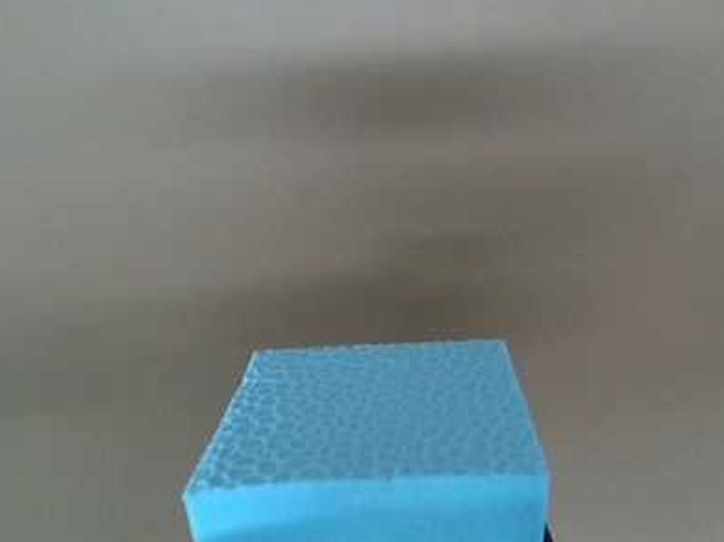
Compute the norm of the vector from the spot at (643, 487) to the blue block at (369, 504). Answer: 26.2 centimetres
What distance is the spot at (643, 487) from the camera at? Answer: 34.6 centimetres
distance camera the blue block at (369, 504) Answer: 13.3 centimetres
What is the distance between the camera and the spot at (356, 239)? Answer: 30.8 centimetres
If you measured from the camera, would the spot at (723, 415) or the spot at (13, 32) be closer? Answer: the spot at (13, 32)
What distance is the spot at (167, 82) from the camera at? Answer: 29.0 centimetres
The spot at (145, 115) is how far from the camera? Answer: 29.4 centimetres
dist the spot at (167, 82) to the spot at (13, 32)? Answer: 6.0 centimetres
